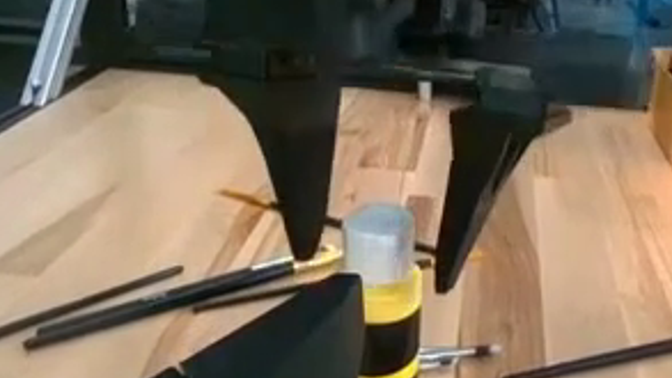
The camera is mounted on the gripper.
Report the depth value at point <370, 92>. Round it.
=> 72 cm
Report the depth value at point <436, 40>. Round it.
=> 24 cm
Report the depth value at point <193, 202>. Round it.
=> 52 cm
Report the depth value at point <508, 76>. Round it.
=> 23 cm
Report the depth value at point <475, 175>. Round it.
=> 25 cm
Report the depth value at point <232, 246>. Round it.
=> 46 cm
